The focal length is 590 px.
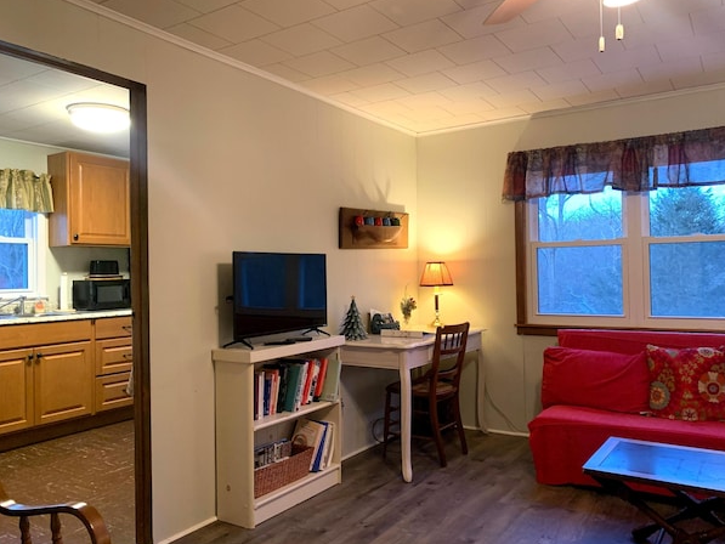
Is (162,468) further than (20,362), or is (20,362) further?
(20,362)

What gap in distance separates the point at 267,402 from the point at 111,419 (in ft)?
8.51

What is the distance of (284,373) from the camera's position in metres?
3.31

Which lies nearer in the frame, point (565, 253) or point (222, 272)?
point (222, 272)

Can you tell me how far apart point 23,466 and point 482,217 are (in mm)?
3717

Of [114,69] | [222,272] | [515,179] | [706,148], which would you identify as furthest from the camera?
[515,179]

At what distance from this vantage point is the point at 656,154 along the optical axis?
3949 millimetres

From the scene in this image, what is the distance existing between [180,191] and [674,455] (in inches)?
103

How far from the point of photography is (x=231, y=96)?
324 cm

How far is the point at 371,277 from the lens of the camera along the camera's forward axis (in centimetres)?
441

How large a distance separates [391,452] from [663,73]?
3.01m

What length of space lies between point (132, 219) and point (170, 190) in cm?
23

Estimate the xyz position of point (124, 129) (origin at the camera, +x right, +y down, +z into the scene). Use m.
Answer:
(-1.74, -1.04, 4.35)

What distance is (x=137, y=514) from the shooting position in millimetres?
2767

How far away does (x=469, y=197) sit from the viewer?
187 inches

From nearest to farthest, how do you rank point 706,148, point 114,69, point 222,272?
point 114,69 → point 222,272 → point 706,148

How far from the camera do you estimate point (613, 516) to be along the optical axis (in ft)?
9.94

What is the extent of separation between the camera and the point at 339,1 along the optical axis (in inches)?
99.5

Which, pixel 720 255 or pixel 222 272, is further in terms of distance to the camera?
pixel 720 255

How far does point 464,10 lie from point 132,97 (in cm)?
157

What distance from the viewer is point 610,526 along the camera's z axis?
2.92 metres

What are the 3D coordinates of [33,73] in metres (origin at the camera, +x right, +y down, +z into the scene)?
(-1.77, -1.07, 3.20)

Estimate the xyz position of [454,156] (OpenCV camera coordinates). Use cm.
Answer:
(75, -94, 480)
